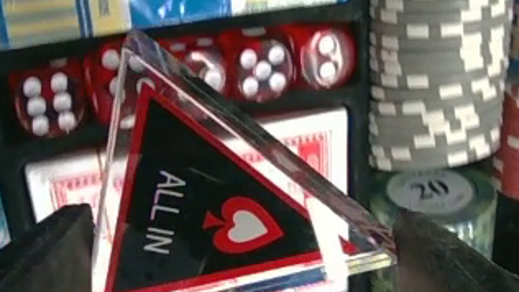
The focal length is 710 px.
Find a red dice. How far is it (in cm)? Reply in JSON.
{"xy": [50, 87], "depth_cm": 17.6}
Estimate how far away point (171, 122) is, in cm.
13.4
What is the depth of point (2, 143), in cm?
17.8
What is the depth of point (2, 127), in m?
0.176
